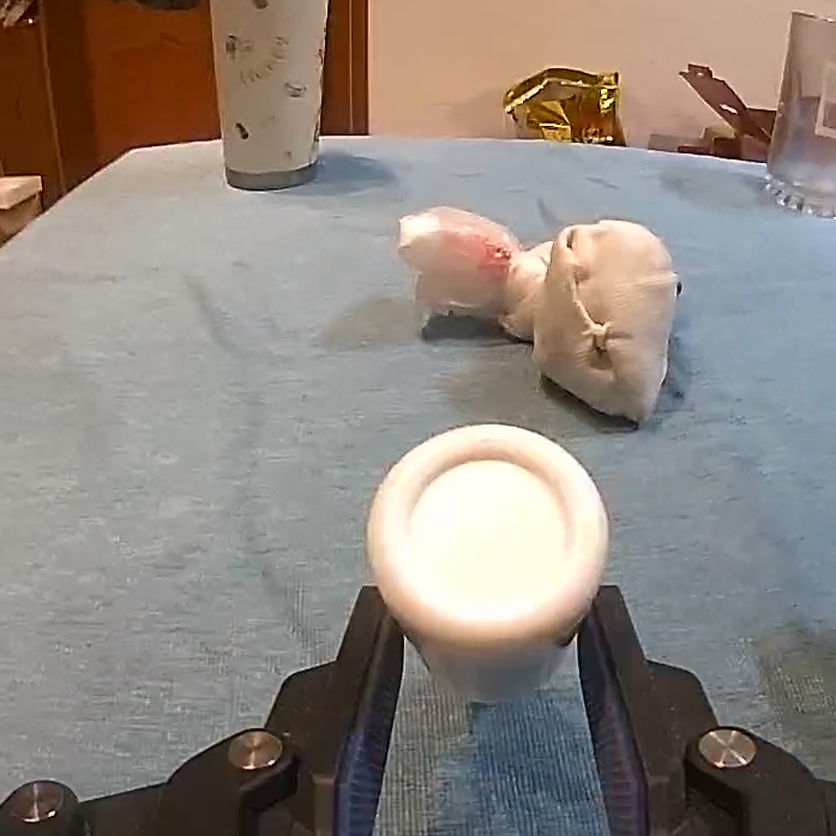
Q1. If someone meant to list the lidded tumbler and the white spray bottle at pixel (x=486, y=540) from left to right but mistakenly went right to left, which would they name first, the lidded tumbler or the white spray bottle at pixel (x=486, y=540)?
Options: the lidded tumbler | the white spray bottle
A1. the white spray bottle

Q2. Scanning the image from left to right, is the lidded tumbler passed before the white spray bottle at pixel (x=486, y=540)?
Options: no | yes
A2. yes

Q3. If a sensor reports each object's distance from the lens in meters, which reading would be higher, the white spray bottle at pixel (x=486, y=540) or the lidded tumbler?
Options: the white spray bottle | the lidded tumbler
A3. the lidded tumbler

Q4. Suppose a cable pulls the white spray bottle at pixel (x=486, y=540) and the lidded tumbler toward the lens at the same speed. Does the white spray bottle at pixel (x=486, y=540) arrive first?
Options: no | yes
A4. yes

